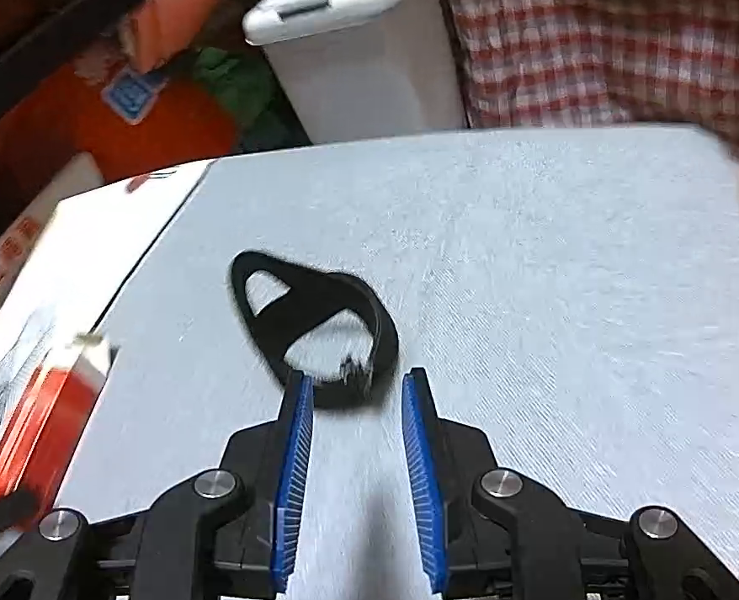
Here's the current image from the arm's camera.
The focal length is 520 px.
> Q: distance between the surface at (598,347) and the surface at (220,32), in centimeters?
About 68.1 cm
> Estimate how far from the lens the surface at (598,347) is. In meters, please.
About 0.184 m
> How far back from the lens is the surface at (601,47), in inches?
About 24.7 in
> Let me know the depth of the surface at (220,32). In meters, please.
About 0.647 m
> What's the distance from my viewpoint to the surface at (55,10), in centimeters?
About 42.8 cm
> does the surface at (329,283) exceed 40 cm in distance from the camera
Nope
